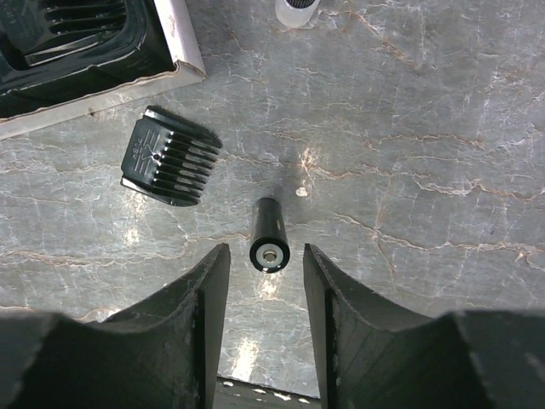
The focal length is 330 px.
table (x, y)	column 425, row 128
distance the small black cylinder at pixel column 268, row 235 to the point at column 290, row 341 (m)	0.124
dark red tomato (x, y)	Not in frame.
